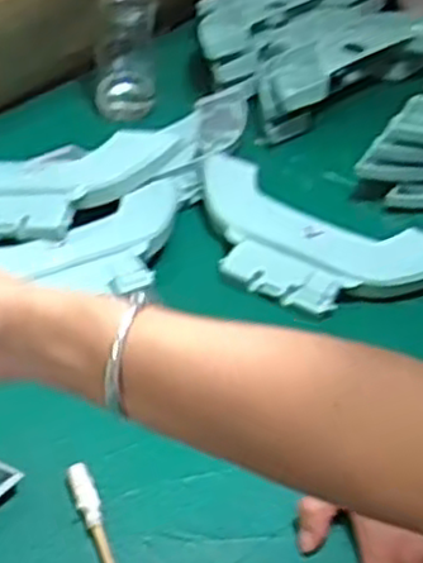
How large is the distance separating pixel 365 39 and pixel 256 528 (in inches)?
21.09

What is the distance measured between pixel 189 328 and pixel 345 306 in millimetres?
354

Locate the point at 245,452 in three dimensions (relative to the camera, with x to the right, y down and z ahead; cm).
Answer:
(1.5, 7.5, 36.5)

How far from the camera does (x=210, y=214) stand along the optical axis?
765 millimetres

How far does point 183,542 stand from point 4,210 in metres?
0.327

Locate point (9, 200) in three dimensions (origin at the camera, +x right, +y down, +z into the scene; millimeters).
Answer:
(-171, -67, 721)

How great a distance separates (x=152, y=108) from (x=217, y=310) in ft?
0.967

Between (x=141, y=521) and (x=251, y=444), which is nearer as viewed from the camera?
(x=251, y=444)

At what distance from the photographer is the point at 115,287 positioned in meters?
0.668

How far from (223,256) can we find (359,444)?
1.400 ft

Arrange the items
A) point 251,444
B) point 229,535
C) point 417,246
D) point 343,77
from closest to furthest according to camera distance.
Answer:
point 251,444 → point 229,535 → point 417,246 → point 343,77

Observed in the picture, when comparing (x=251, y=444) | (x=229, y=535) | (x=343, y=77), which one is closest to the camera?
(x=251, y=444)

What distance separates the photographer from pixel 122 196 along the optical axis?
2.395 feet

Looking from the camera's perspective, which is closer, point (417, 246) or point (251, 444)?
point (251, 444)

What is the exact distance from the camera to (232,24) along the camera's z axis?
2.911 ft

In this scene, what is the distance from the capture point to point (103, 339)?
1.243 feet

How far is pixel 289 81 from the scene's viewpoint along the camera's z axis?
2.752ft

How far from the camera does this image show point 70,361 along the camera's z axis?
383 mm

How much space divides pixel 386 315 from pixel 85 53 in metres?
0.402

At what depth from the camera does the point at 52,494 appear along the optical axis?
1.833ft

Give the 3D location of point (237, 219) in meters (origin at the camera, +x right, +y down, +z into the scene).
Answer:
(0.022, -0.052, 0.744)

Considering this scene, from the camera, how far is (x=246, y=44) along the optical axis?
2.871 ft
